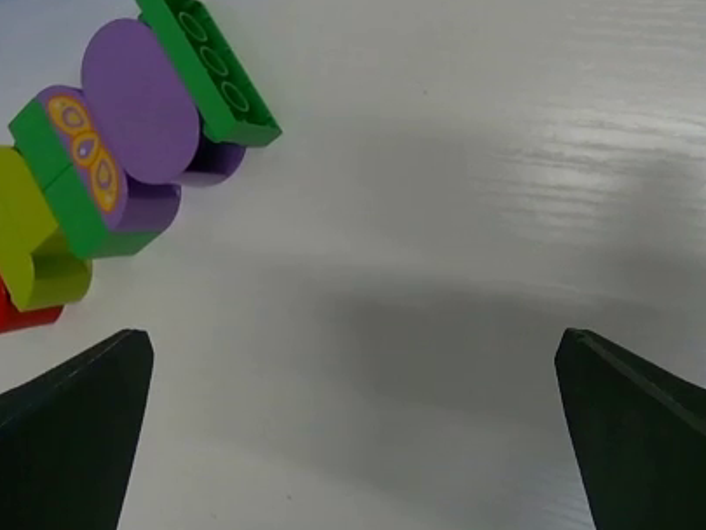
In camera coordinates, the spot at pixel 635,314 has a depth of 8.3 inches.
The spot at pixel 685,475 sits 3.6 inches from the camera.
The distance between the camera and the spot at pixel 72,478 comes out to 4.3 inches.
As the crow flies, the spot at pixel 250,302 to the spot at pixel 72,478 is 6.2 inches.
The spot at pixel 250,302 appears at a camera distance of 10.5 inches.
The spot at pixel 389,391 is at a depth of 9.7 inches.
